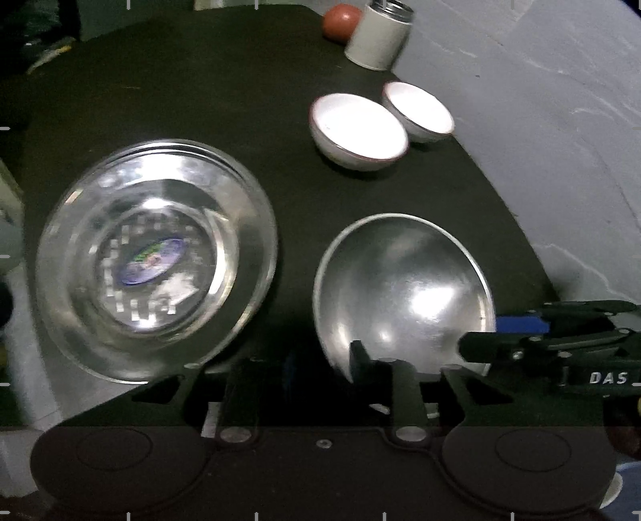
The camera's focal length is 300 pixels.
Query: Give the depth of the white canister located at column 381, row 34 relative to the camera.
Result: About 28.7 cm
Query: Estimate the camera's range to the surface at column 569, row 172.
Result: About 22.8 cm
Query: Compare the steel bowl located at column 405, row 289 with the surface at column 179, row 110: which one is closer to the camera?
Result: The steel bowl located at column 405, row 289
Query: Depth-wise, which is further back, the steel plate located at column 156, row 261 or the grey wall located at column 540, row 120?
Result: The grey wall
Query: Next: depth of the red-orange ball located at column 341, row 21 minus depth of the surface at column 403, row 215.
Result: About 12.5 cm
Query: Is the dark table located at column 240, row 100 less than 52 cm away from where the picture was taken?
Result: Yes
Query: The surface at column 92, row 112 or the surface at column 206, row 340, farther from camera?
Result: The surface at column 92, row 112
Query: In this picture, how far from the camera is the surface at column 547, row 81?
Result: About 19.7 cm
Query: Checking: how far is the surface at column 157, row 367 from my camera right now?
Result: About 13.2 cm
